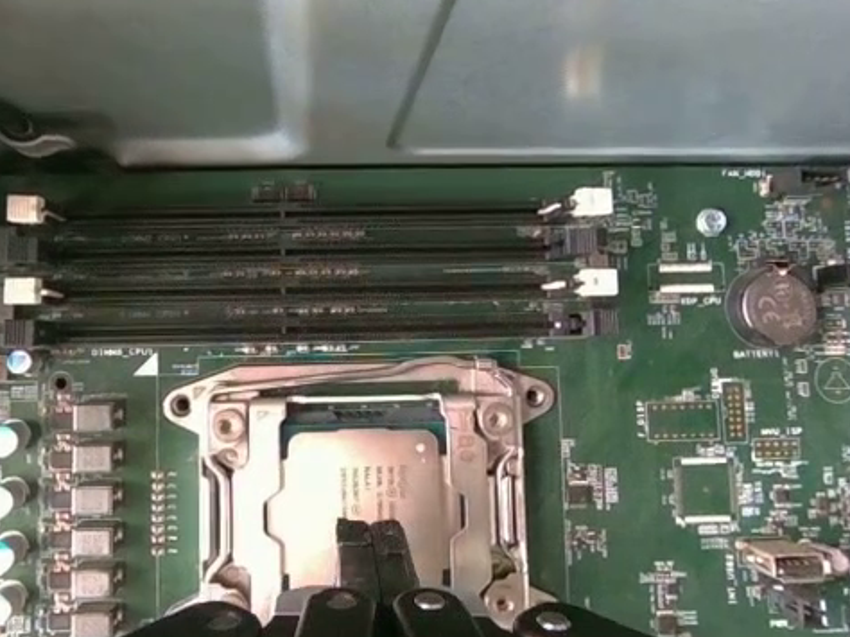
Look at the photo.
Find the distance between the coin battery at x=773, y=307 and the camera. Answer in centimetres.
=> 19 cm
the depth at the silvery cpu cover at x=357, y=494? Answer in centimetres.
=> 18 cm
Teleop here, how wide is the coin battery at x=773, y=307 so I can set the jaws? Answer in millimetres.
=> 24 mm
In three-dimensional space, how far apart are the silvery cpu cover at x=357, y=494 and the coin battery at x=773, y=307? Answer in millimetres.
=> 122 mm
